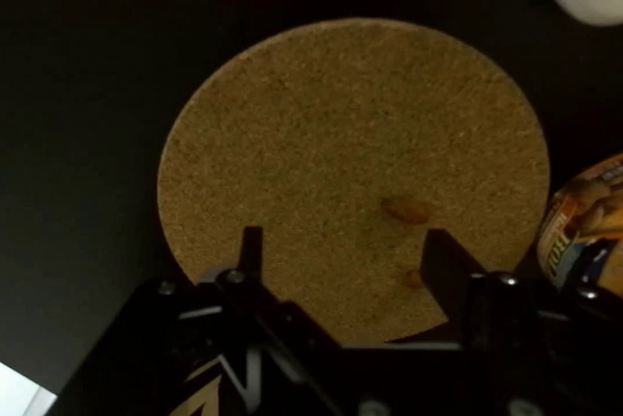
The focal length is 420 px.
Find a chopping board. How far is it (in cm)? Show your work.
Pixel: (348, 161)
Edge pixels: (187, 103), (529, 245)
Size in pixels = sqrt((529 - 187)^2 + (245 - 103)^2) = 370 px
Physical size ≈ 17.0 cm
Depth = focal length * physical size / size in pixels = 420 * 17.0 / 370 = 19.3 cm
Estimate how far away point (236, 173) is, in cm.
19.1
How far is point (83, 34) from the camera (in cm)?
16.8
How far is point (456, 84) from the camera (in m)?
0.161
